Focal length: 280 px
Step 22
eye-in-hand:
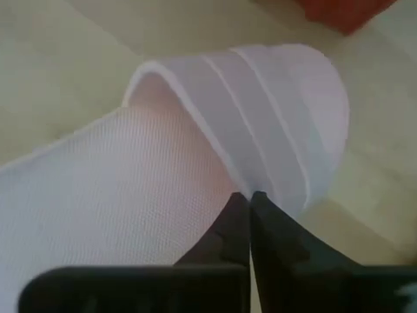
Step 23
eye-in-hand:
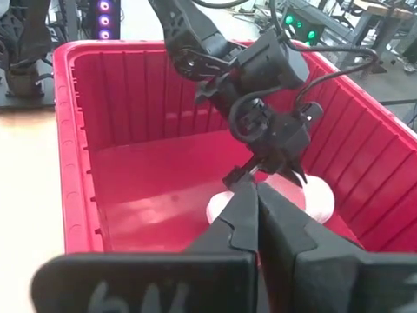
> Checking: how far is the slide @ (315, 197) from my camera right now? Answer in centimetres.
45.5
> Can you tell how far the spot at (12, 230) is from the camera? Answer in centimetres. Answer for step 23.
41.7
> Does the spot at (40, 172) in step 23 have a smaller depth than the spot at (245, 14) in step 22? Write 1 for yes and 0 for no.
0
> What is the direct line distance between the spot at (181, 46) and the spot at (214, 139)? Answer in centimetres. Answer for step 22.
14.5
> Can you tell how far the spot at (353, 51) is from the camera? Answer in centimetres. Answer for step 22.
23.8
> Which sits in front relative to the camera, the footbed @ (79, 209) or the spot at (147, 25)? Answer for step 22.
footbed @ (79, 209)
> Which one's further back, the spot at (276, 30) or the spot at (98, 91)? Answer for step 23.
spot at (98, 91)
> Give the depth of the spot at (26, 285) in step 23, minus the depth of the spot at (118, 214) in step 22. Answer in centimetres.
21.8
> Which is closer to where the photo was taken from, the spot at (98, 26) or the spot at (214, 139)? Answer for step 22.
spot at (214, 139)
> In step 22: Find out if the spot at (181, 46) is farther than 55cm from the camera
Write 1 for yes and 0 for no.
0
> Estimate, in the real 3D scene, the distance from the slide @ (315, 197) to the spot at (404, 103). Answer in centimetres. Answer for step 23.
359.7
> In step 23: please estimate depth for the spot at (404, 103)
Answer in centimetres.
323.5
